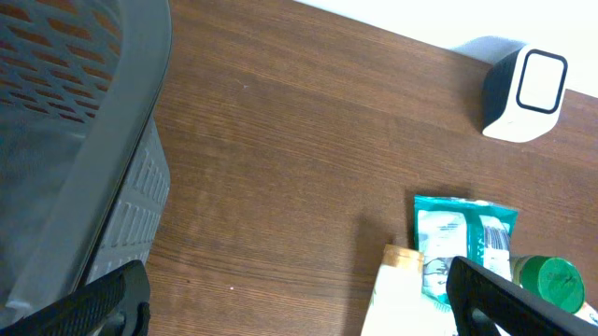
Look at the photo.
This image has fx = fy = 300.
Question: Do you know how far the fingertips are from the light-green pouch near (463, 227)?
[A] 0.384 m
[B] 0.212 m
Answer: A

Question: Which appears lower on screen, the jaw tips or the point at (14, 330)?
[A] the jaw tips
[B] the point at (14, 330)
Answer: B

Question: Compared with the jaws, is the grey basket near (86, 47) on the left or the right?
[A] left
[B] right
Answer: A

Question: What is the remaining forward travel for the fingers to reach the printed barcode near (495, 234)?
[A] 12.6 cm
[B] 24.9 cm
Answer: B

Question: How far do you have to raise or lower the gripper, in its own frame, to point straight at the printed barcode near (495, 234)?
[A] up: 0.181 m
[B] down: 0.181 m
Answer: B

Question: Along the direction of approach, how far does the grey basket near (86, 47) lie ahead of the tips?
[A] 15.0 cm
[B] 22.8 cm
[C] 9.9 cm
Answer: A

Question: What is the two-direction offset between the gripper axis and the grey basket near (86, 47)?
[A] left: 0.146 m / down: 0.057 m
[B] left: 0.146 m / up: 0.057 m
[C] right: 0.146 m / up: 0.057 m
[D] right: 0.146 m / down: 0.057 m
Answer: B

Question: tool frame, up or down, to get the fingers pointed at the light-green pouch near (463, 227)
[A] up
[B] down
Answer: B

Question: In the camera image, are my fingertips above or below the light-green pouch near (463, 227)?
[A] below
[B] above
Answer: A

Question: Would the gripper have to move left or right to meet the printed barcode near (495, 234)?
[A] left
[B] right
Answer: B

